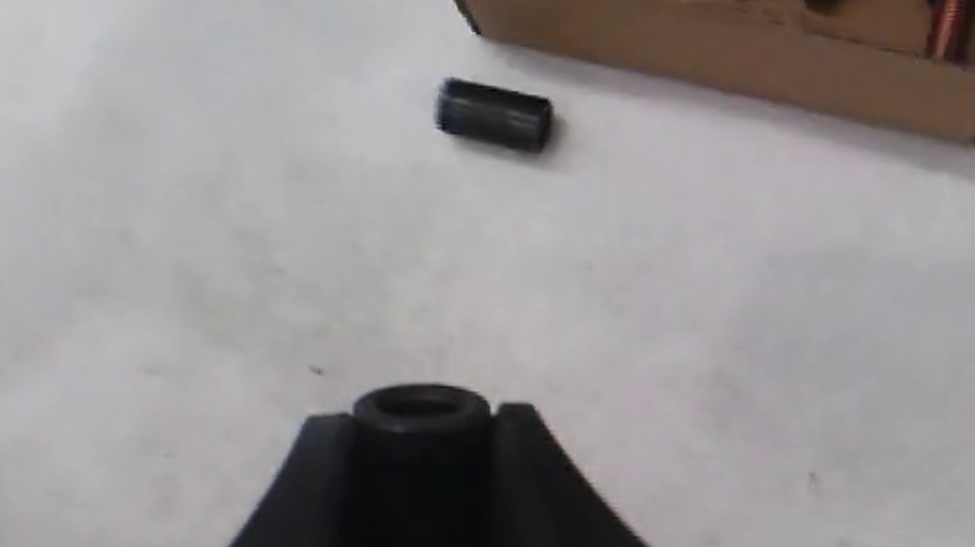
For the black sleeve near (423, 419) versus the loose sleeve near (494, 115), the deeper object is the loose sleeve.
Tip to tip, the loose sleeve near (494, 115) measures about 3.8 cm.
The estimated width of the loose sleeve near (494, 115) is 1.8 cm.
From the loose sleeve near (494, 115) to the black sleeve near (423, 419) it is 18.6 cm.
